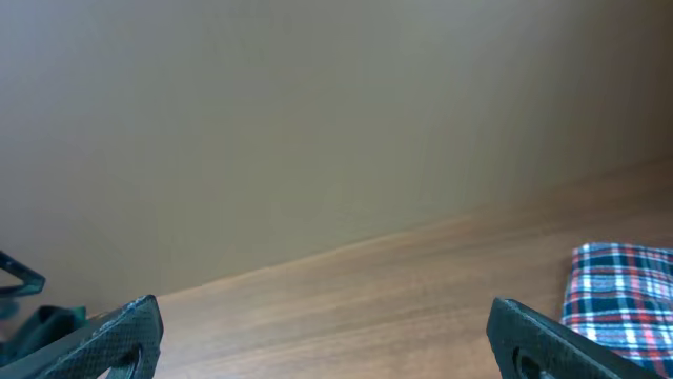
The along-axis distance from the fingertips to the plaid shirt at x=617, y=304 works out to 0.170 m.
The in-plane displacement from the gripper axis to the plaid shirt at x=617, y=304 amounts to 0.262 m to the right and 0.156 m down.
